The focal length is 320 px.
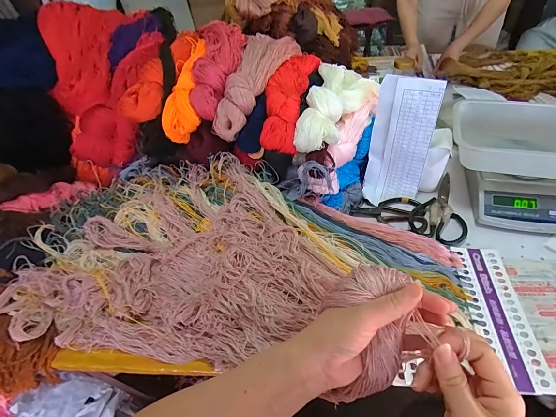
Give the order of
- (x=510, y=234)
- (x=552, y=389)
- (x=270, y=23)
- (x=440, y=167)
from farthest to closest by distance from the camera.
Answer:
(x=270, y=23) → (x=440, y=167) → (x=510, y=234) → (x=552, y=389)

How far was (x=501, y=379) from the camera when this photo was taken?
233 mm

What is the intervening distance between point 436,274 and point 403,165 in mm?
255

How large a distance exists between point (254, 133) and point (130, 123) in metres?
0.253

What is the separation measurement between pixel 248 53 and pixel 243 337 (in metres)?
0.563

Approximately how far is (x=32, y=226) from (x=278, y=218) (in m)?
0.460

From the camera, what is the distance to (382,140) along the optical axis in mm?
653

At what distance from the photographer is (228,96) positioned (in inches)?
24.41

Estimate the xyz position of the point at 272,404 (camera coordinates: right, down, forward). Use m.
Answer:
(-0.003, 0.175, 0.284)

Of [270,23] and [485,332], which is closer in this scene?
[485,332]

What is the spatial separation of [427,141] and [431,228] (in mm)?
177

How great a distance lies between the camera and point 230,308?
18.85 inches

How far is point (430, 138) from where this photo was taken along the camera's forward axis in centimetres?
60.7

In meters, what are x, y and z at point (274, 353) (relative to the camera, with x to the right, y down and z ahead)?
(-0.002, 0.131, 0.286)

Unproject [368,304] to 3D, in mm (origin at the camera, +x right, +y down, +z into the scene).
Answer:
(81, 85, 273)

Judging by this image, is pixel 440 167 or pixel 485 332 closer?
pixel 485 332

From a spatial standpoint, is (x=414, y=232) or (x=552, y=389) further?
(x=414, y=232)

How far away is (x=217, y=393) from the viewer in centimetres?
30.0

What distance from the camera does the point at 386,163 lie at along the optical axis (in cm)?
67.5

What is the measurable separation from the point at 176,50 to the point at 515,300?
788mm

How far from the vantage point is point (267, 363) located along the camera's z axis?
286 millimetres

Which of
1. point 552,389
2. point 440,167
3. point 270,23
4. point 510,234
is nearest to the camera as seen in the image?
point 552,389

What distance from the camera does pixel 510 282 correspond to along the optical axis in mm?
498
